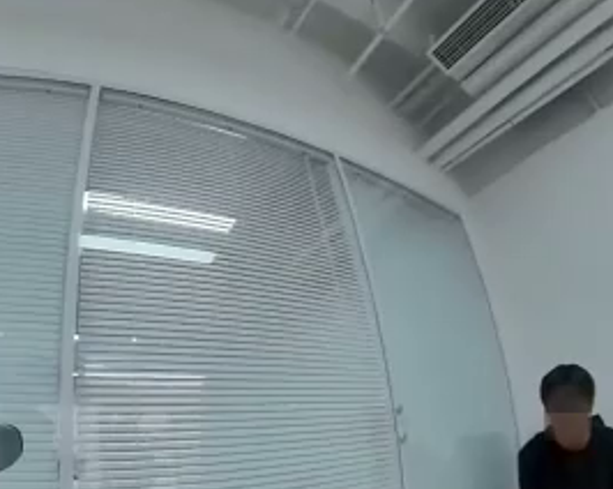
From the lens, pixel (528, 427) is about 170.5 cm away.
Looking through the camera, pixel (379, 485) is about 98.4 cm away.
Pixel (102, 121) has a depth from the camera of 113.2 cm.
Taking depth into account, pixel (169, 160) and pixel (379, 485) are 131.6 cm apart.
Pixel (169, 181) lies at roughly 114.0 cm from the camera.
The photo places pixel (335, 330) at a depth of 120.0 cm.
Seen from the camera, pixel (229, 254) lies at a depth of 110.9 cm.
